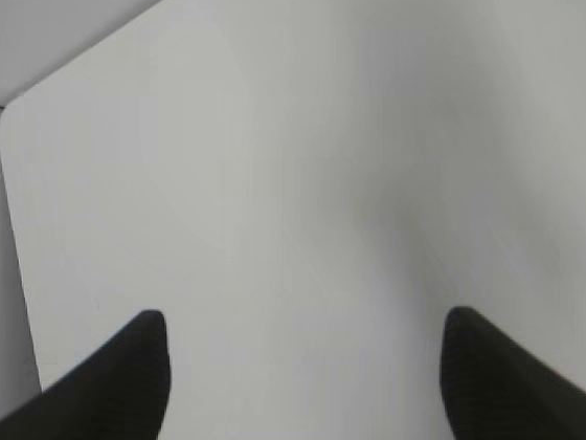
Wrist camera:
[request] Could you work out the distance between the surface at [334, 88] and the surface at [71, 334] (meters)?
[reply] 0.306
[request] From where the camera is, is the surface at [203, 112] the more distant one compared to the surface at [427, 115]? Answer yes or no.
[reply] Yes.
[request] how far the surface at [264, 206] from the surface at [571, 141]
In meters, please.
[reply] 0.191
